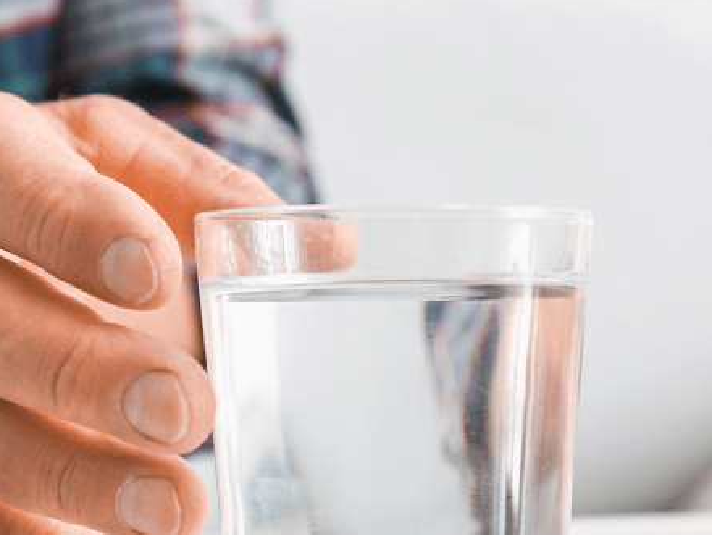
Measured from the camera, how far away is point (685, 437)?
143cm

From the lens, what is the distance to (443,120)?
1.47 metres

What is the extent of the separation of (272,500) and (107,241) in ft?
0.21

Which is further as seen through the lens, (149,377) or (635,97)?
(635,97)

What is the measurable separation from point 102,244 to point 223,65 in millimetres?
686

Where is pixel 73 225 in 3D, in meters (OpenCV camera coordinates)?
(-0.06, -0.01, 0.27)

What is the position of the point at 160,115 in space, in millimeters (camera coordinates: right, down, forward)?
(-135, -105, 881)

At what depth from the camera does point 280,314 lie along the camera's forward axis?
0.27 metres

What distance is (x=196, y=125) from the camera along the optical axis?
2.85ft

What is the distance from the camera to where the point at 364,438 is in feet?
0.88

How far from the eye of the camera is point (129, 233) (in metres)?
0.27

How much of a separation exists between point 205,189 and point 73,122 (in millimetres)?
62

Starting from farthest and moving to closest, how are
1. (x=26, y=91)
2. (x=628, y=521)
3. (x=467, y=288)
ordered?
(x=26, y=91), (x=628, y=521), (x=467, y=288)

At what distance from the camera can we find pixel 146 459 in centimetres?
30

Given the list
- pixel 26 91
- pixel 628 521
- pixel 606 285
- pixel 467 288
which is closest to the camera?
pixel 467 288

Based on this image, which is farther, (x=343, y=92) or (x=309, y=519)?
(x=343, y=92)

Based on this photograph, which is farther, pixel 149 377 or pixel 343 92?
pixel 343 92

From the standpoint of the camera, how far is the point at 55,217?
0.28 m

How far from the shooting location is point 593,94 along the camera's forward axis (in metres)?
1.51

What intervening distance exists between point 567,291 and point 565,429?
32mm

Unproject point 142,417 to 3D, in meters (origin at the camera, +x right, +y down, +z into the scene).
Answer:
(-0.05, 0.03, 0.27)

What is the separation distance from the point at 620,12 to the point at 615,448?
1.70 ft

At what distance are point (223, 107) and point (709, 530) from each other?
494 mm
